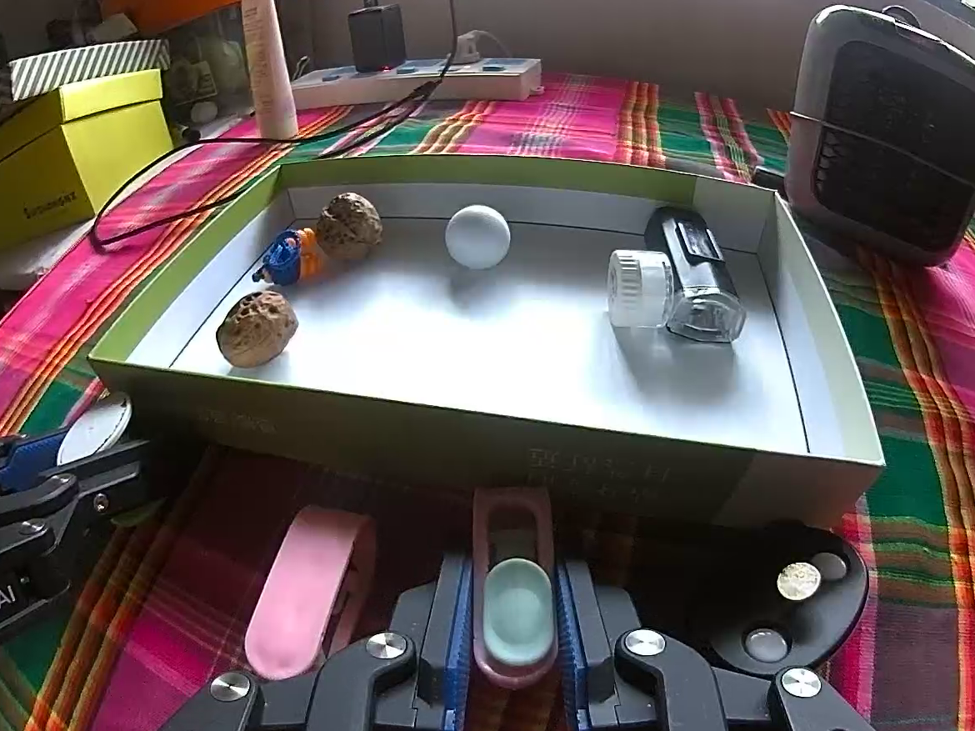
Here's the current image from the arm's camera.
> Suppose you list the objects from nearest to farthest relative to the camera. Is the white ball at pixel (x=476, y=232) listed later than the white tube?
No
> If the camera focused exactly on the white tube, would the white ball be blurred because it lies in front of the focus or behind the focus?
In front of the focus
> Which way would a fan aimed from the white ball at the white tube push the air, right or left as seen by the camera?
Left
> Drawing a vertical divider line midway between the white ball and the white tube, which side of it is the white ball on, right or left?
Right
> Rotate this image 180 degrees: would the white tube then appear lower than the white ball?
Yes
